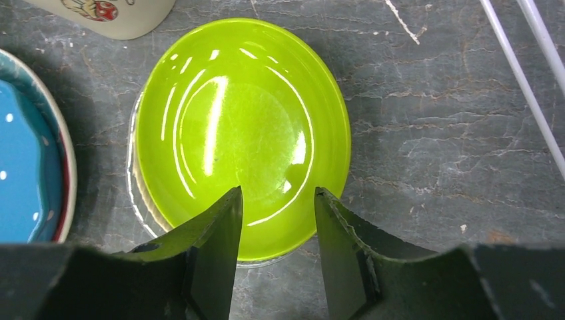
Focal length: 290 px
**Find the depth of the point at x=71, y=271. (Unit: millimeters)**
33 millimeters

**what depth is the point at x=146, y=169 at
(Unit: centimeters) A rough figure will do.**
21 centimeters

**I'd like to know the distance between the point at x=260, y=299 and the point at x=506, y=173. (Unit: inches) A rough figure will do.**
7 inches

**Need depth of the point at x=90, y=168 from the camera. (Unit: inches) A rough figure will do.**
10 inches

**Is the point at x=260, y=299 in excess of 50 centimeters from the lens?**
Nope

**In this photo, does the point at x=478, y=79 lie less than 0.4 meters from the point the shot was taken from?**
Yep

